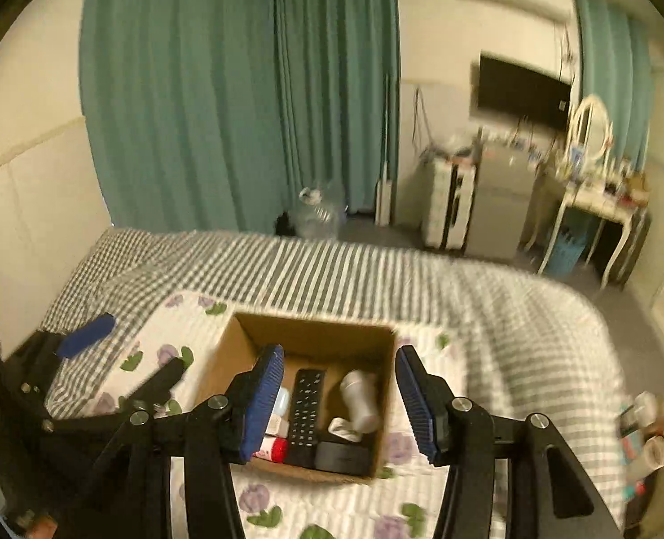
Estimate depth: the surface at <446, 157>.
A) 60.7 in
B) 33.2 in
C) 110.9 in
A
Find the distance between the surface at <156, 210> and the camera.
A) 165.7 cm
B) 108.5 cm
B
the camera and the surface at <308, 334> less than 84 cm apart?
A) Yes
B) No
A
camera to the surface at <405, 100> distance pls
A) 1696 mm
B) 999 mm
A
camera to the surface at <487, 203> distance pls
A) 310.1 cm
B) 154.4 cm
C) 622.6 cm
B
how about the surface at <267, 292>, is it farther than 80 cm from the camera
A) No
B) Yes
A
